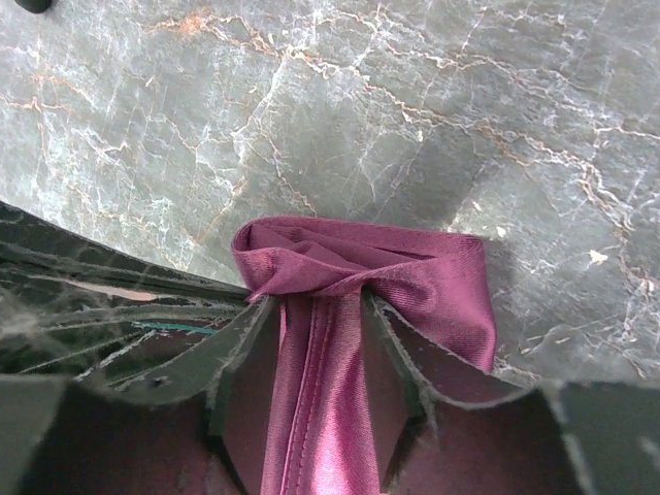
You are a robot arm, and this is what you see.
By my estimate, the point at 419,437 is 6.5 centimetres from the camera.
Of the point at 293,389 and the point at 404,276, nearest the camera position is the point at 404,276.
In camera coordinates, the point at 418,122 has a depth of 14.8 centimetres.
From the viewpoint of this photo, the point at 442,53 is 14.4 centimetres away.
Comparing the point at 443,145 with the point at 35,145, the nearer to the camera is the point at 443,145.
